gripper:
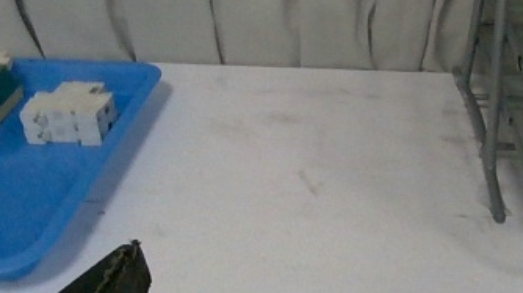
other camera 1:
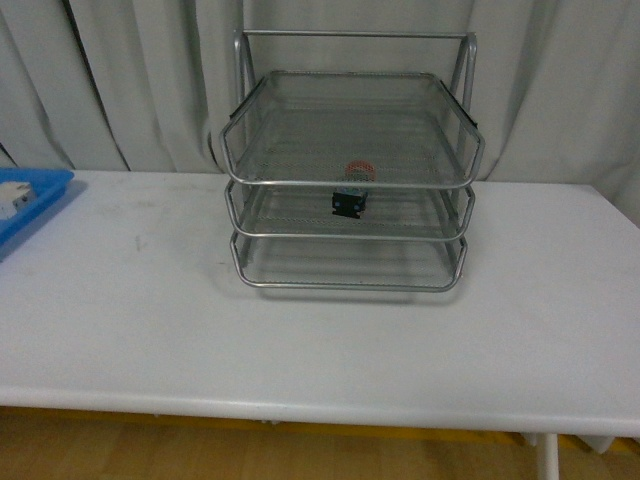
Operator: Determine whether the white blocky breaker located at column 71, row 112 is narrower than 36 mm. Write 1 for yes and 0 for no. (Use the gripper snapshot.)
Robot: 0
